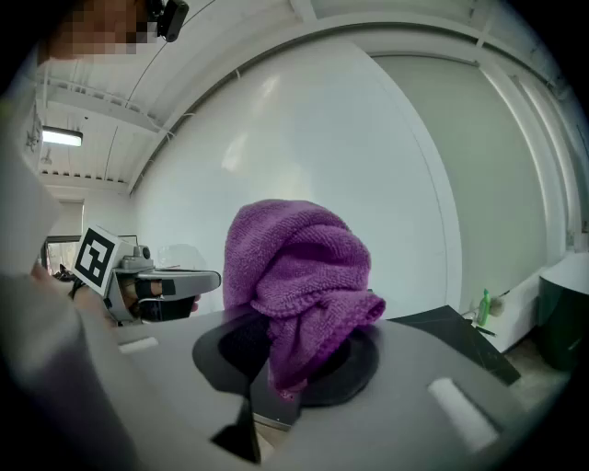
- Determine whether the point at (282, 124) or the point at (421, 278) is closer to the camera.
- the point at (421, 278)
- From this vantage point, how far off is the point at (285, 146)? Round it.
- 70 centimetres
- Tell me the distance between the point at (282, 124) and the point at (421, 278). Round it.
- 110 centimetres
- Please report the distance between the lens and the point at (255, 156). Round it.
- 77 centimetres
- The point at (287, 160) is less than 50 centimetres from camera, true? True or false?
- false
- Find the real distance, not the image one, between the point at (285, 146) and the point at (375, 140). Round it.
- 47 centimetres
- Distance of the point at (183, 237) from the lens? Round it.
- 105 centimetres
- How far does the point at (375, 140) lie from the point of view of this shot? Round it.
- 55 centimetres
